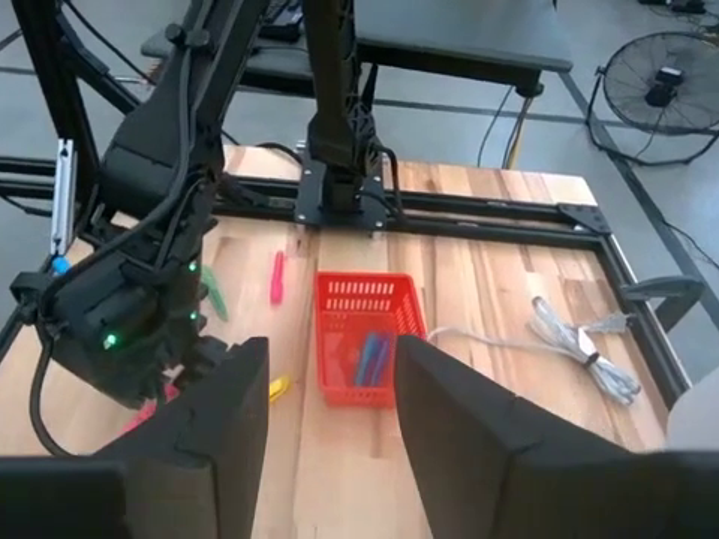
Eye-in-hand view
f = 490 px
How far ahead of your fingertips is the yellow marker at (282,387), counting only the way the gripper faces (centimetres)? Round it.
34 centimetres
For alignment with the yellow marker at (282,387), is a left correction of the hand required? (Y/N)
Y
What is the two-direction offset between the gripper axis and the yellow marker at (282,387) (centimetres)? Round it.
left by 2 centimetres / down by 24 centimetres
